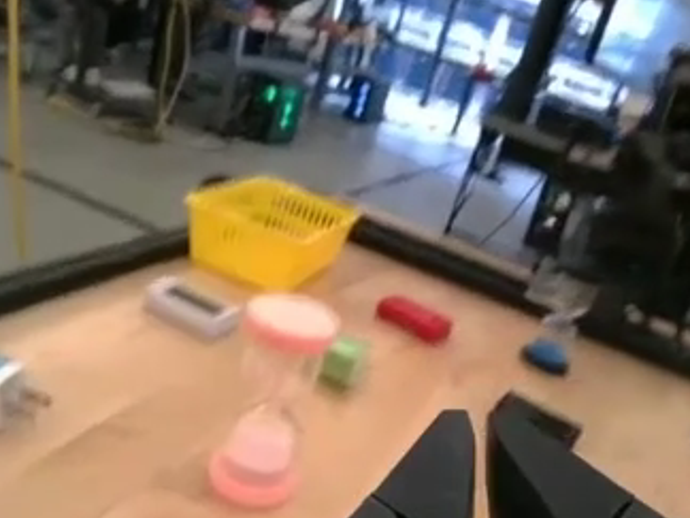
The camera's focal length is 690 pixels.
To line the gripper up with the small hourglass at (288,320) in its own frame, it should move 67 millimeters to the left and 55 millimeters down.
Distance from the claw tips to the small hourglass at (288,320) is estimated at 218 millimeters.
